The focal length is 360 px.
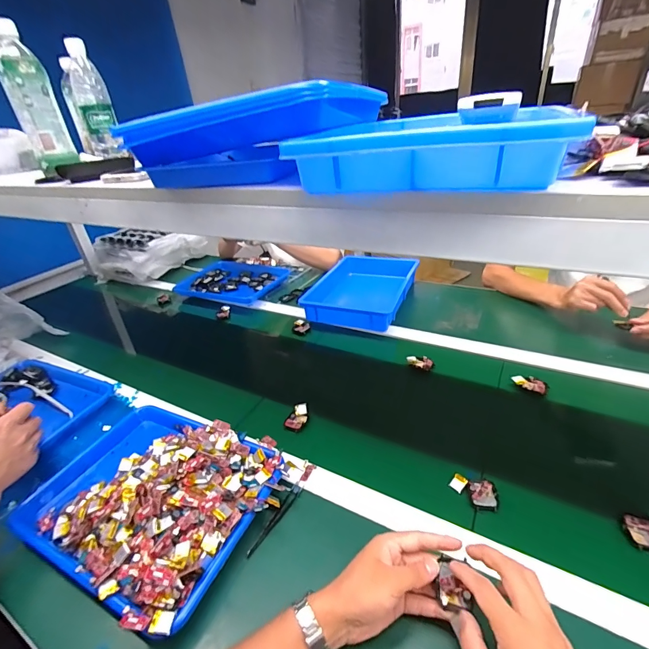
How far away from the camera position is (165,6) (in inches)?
67.66

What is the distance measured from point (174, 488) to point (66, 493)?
0.682 feet

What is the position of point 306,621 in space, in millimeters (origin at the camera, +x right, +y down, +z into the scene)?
(-17, 281, 341)

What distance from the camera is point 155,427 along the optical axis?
684 millimetres

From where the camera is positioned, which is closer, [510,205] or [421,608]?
[510,205]

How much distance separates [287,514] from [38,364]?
72.2 centimetres

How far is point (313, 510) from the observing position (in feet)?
1.713

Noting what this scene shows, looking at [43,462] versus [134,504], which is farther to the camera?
[43,462]

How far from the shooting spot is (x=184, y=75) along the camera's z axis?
194.9 cm

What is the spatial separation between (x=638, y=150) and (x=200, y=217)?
1.313ft

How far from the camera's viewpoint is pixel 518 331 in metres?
1.020

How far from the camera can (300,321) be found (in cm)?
91.8

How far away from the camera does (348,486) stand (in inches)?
21.60

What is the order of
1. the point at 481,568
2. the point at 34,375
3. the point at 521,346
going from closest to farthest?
1. the point at 481,568
2. the point at 34,375
3. the point at 521,346

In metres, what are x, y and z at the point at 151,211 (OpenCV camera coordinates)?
(-0.212, -0.138, 0.440)

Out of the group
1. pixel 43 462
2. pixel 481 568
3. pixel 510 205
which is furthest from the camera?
pixel 43 462

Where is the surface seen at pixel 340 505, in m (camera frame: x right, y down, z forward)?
(0.023, 0.266, 0.531)

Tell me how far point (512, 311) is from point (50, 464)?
1.101 meters

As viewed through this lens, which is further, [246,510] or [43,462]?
[43,462]

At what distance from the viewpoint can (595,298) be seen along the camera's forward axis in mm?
742

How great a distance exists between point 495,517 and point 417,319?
0.705 meters

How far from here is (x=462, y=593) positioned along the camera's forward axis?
0.358m

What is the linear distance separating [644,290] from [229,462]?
1.080 m
